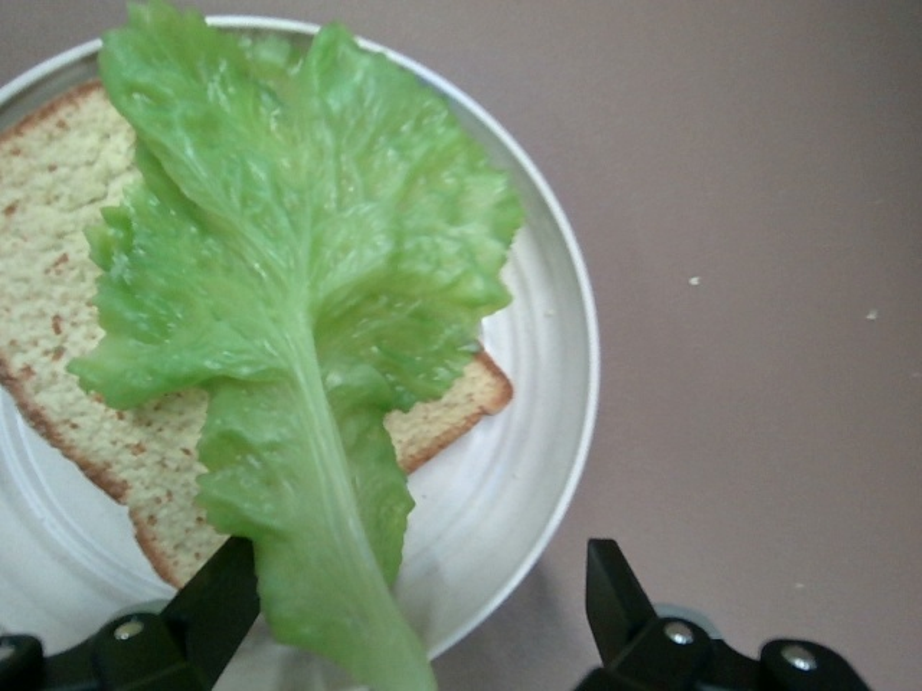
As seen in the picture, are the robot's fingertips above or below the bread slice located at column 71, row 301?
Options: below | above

below

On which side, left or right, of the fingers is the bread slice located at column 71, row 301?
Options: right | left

left

